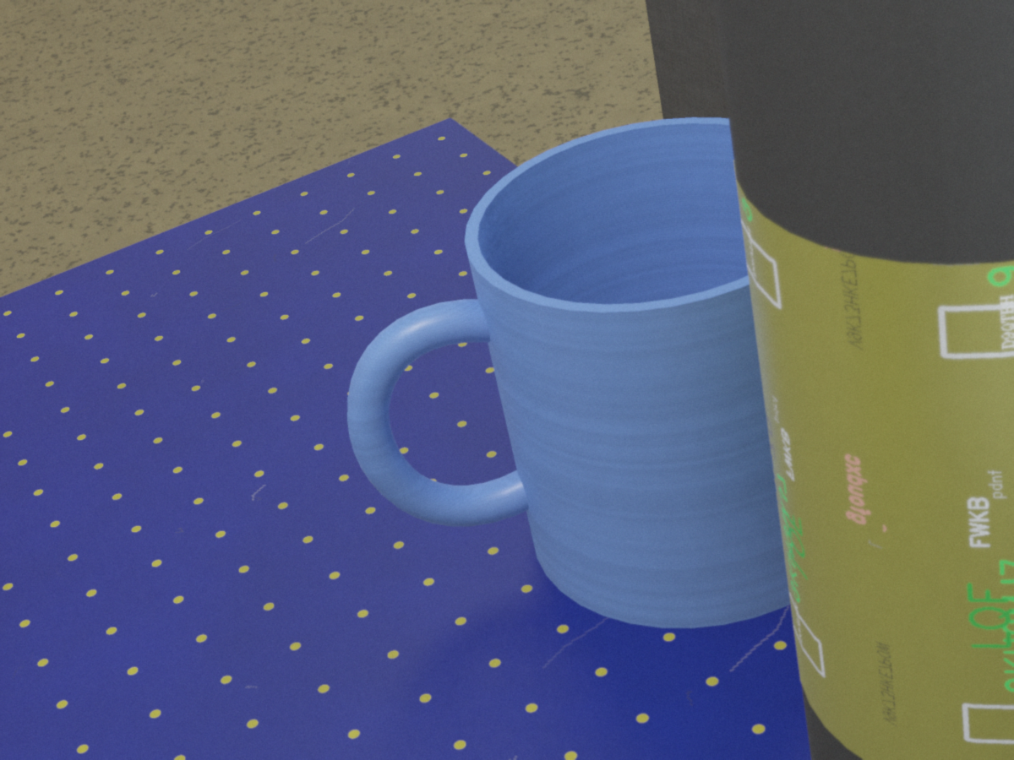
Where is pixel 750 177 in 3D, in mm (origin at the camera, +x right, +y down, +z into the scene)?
(37, -31, 275)

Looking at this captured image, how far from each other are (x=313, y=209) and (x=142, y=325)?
0.08 m

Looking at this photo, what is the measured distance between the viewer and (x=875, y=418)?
276 mm

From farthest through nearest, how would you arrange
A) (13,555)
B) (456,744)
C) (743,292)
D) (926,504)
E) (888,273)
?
(13,555) → (456,744) → (743,292) → (926,504) → (888,273)

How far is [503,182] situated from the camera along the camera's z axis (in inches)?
16.96

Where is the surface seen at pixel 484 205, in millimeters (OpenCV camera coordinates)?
(-5, -41, 423)

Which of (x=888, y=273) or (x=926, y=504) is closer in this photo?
(x=888, y=273)

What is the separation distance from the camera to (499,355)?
40.9 centimetres

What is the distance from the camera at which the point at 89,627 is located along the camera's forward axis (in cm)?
46.4

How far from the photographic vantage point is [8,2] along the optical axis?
3.10m

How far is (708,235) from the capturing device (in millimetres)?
455

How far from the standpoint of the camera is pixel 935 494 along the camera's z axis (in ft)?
0.92

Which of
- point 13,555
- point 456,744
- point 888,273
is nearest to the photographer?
point 888,273

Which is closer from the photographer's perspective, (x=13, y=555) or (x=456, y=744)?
(x=456, y=744)

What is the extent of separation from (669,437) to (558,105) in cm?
201.1

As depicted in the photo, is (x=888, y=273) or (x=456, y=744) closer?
(x=888, y=273)

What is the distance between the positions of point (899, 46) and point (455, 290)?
0.34 m

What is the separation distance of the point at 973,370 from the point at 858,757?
96 mm

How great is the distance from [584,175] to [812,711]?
0.16m

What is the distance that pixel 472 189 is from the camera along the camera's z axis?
62.3 centimetres

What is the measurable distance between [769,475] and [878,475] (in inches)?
4.67

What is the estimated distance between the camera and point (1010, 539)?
280mm

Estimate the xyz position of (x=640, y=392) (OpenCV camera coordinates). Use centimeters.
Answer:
(2.8, 0.3, 38.5)
